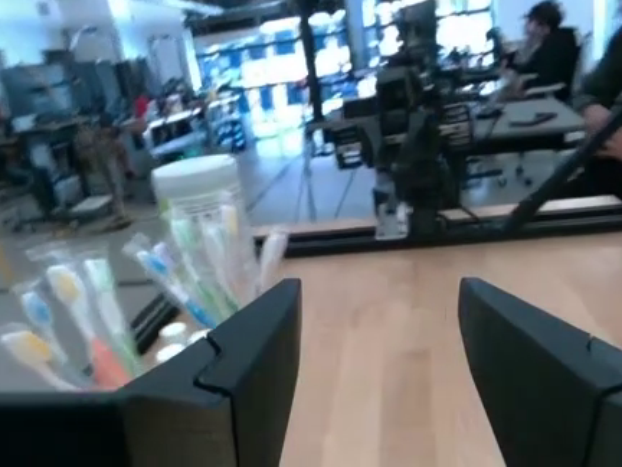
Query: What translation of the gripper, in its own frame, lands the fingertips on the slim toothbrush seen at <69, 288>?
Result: Move the gripper 21.8 centimeters to the left, 12.4 centimeters down and 22.2 centimeters forward.
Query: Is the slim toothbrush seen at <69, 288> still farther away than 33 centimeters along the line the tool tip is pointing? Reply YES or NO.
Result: NO
